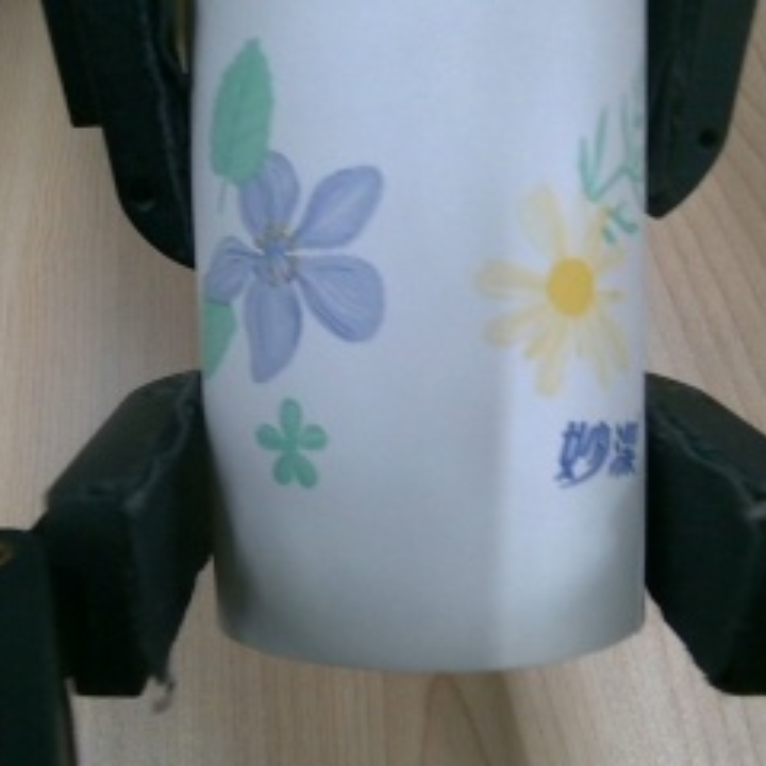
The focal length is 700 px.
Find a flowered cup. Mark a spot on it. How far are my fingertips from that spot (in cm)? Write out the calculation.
Where the fingertips would meet: at (407, 422), depth ~ 11.2 cm
Flowered cup: at (422, 126), depth ~ 6.1 cm
Forward = object depth - fingertip depth = 6.1 - 11.2 = -5.1 cm
Right of the fingertips ~ -0.3 cm
Down from the fingertips ~ -2.9 cm
Distance = sqrt(forward**2 + right**2 + down**2) = sqrt((-5.1)**2 + (-0.3)**2 + (-2.9)**2) = 5.9 cm
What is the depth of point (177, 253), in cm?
9.3
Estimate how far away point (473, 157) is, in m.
0.062
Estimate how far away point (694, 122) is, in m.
0.092
